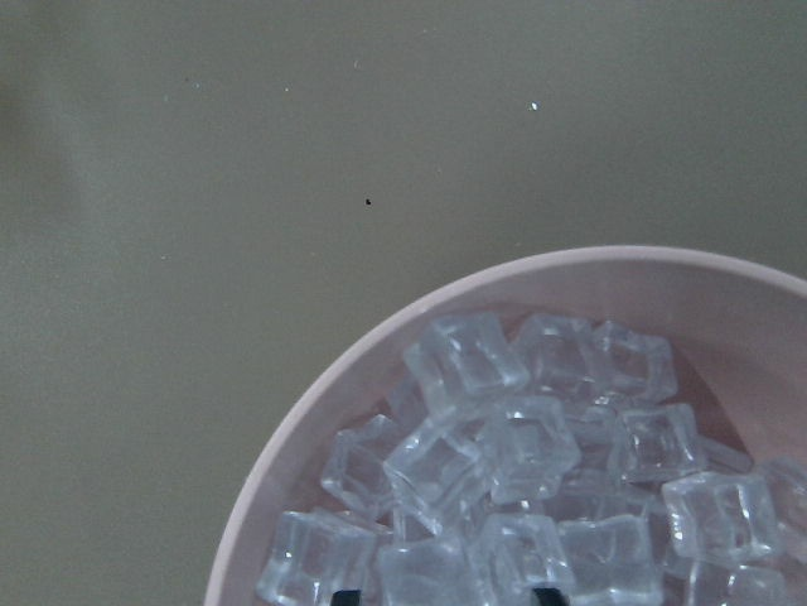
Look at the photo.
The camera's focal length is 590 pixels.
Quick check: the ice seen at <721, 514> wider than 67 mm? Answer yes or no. No
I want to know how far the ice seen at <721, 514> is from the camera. ~7 in
